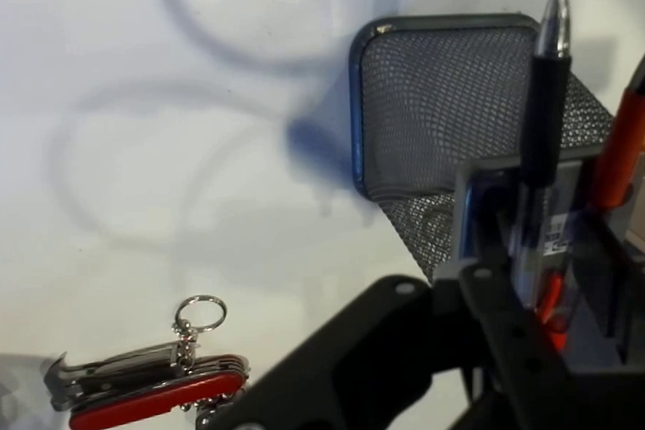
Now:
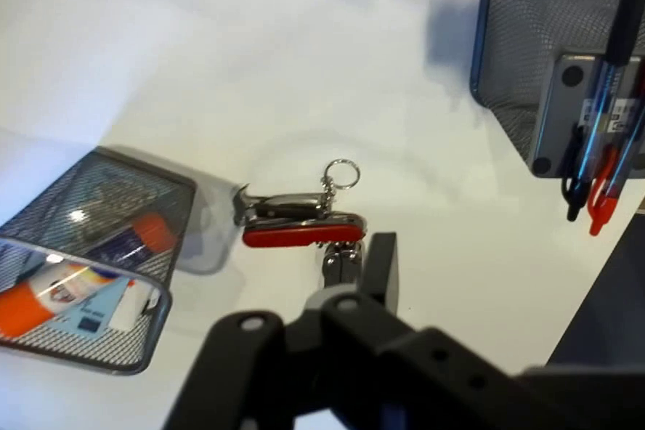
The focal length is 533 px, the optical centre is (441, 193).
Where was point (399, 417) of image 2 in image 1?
on the gripper
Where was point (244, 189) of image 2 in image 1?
[60, 361]
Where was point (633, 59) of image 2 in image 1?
[570, 164]
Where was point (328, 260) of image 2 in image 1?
[202, 420]
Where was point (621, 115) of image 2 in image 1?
[561, 232]
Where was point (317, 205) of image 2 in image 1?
[170, 362]
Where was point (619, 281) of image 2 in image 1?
hidden
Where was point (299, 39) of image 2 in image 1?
[97, 160]
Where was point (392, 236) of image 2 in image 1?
moved
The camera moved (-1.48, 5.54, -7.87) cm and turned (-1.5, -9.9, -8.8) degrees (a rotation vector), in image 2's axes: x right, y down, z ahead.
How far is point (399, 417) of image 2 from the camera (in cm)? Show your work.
Same point in image 1: it moves with the camera, so can't triangulate
Depth by eye ~ 9.8 cm
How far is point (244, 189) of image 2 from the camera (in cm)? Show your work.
Same point in image 1: (60, 361)
Lens distortion: small
With the camera's turn undone = (60, 361) rotated by (1.5, 9.9, 8.8) degrees = (169, 283)
Shift in y = 283 - 189 = 94 px
Pixels from centre = 283 - 193 = 90 px
Depth = (focal length * move down - pixels from centre * move ahead) / shift = (533 * 5.54 - 90 * (-7.87)) / 94 = (2952.82 - (-708.3)) / 94 = 3661.12 / 94 = 38.9 cm
